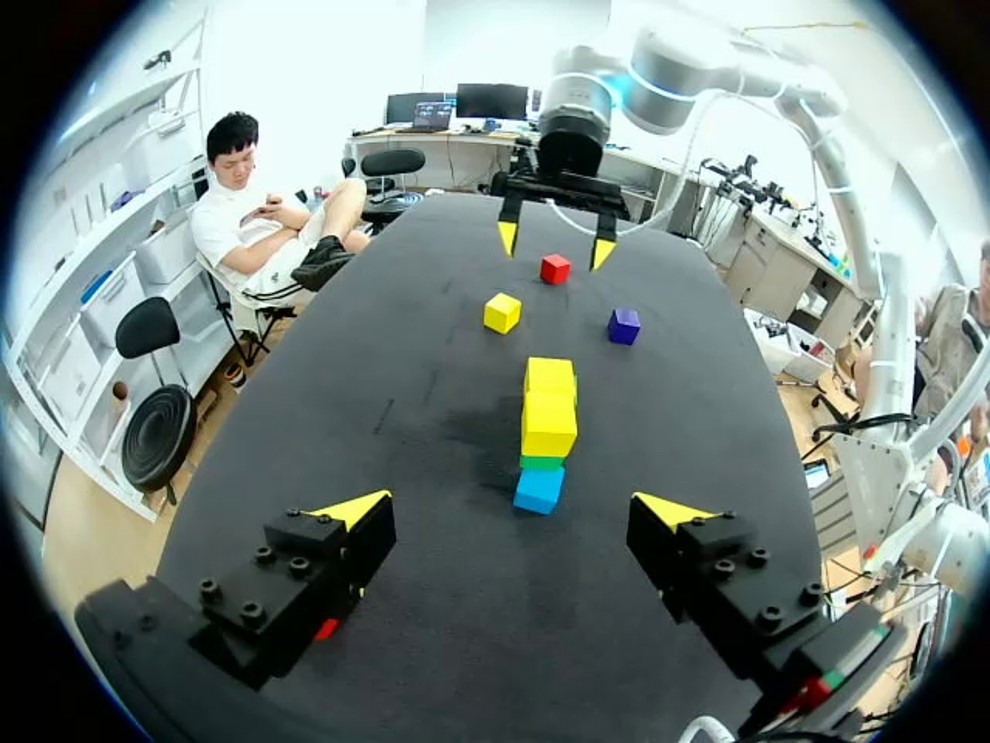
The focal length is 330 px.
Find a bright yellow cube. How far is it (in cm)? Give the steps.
Location: (548, 375)
Edges: (525, 376), (576, 381)
Span in pixels = √((576 − 525)² + (381 − 376)²) = 51 px
Real span ≈ 3.5 cm
Distance = focal length × real span ÷ span in pixels = 330 × 3.5 ÷ 51 = 22.6 cm
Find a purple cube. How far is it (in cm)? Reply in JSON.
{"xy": [624, 324], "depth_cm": 36.4}
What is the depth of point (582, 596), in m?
0.199
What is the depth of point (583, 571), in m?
0.213
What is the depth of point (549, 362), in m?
0.229
